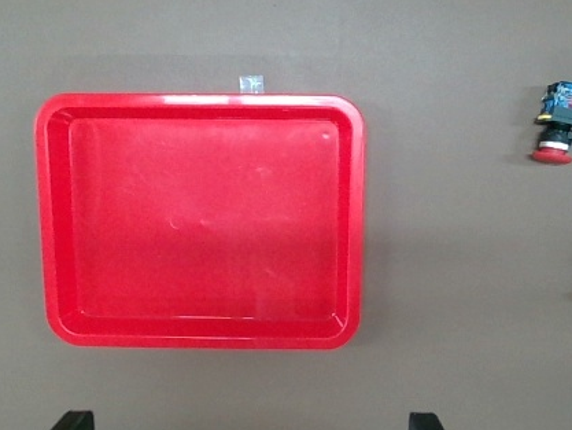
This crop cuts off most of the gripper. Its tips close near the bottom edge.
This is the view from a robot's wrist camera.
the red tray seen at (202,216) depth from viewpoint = 56.7 centimetres
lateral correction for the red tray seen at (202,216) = left
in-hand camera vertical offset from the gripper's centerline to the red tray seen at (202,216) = 3.4 centimetres up
